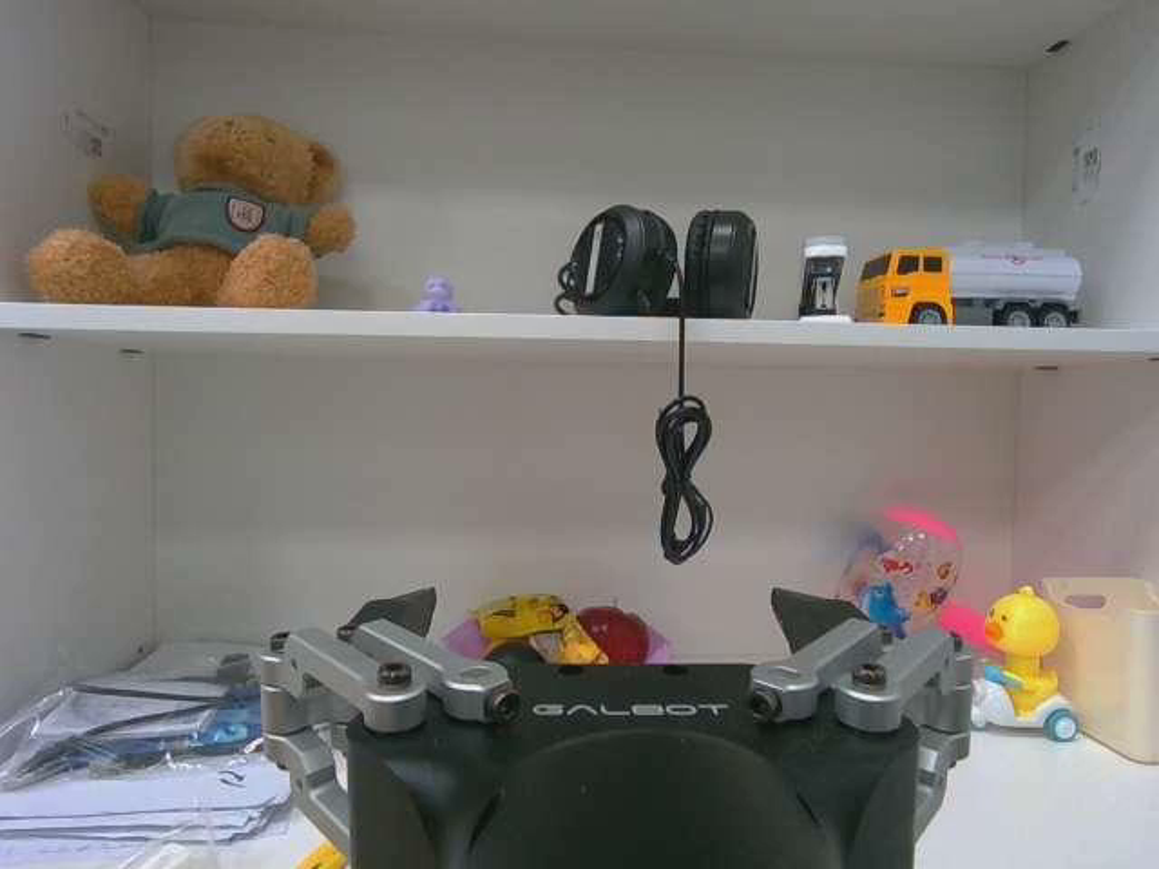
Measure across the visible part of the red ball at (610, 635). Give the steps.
True span ≈ 5.5 cm
Edge pixels: (589, 635), (647, 635)
Apparent span = 647 − 589 = 58 px
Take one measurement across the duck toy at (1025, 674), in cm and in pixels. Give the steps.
True span ≈ 11.7 cm
Edge pixels: (1025, 587), (1025, 726)
Apparent span = 726 − 587 = 139 px
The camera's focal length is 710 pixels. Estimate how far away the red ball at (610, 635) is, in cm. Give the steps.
Depth = focal length × true span / apparent span = 710 × 5.5 / 58 = 67.3 cm
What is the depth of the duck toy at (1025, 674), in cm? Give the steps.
Depth = focal length × true span / apparent span = 710 × 11.7 / 139 = 59.8 cm
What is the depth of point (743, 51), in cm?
76.3
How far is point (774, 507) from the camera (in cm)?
79.4
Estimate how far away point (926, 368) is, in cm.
78.2
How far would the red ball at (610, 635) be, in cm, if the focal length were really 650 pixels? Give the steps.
Depth = focal length × true span / apparent span = 650 × 5.5 / 58 = 61.6 cm
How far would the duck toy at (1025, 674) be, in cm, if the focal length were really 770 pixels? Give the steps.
Depth = focal length × true span / apparent span = 770 × 11.7 / 139 = 64.8 cm
